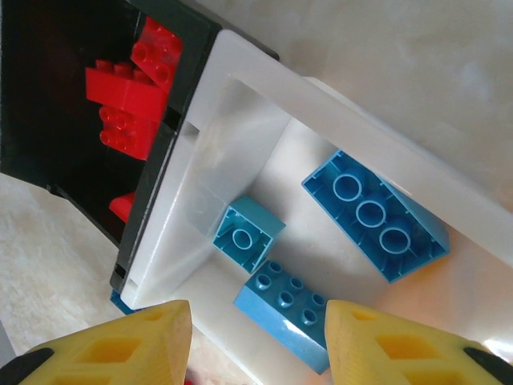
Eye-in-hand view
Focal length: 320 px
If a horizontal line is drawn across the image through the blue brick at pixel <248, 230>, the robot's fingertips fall below it.
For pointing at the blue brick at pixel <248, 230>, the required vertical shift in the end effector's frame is down.
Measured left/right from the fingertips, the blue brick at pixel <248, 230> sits 0.5cm left.
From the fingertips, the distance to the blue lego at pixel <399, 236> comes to 8.3cm.
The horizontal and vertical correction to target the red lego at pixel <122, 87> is 7.7cm left and 5.0cm up.
